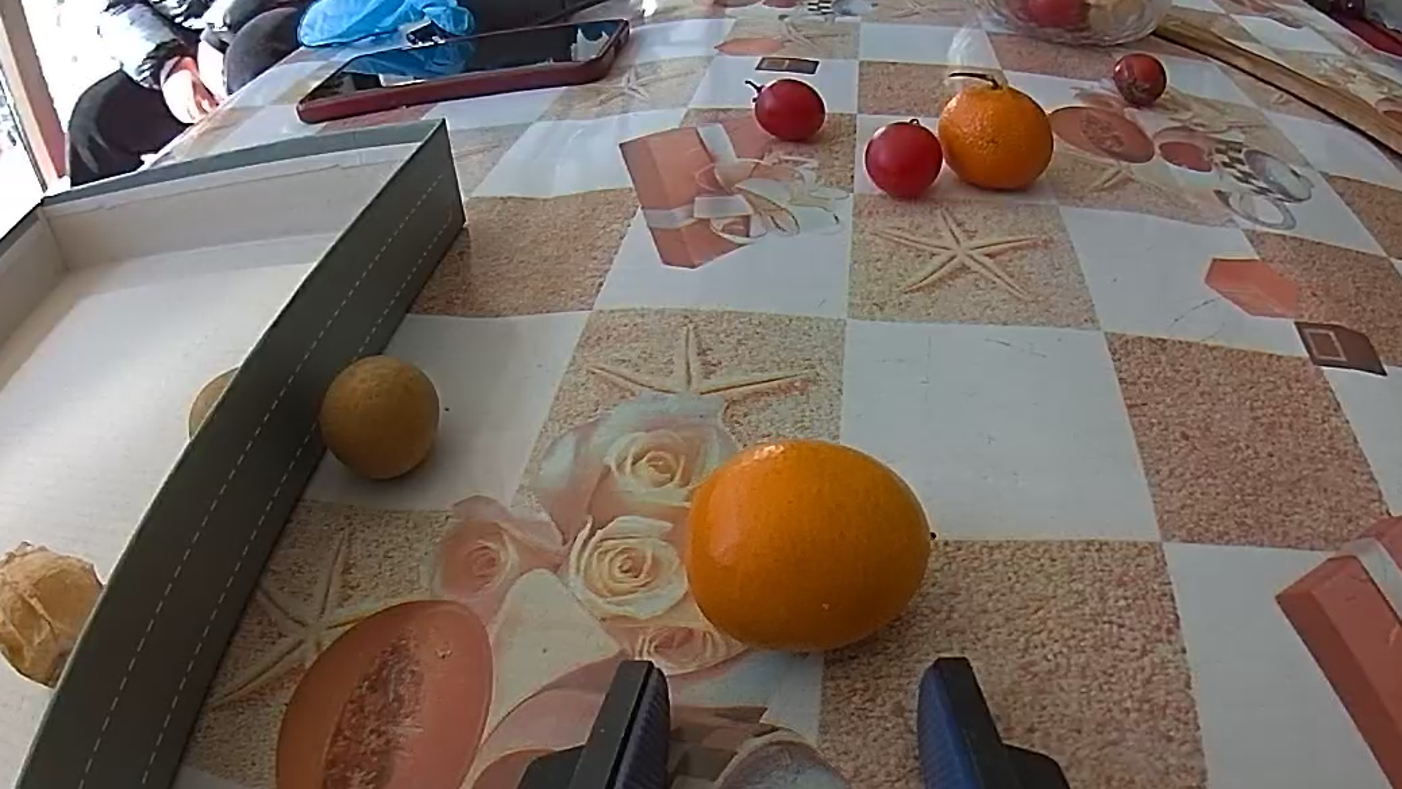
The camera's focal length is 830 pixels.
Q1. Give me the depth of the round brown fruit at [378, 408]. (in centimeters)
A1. Close to 15.0 cm.

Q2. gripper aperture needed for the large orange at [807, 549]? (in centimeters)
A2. Maybe 3.7 cm.

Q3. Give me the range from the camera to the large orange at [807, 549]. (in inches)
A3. The camera is 4.6 in from the large orange at [807, 549].

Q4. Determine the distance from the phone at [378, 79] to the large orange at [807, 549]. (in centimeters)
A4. About 36.3 cm.

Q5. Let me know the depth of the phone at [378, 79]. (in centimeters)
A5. I'd estimate 33.5 cm.

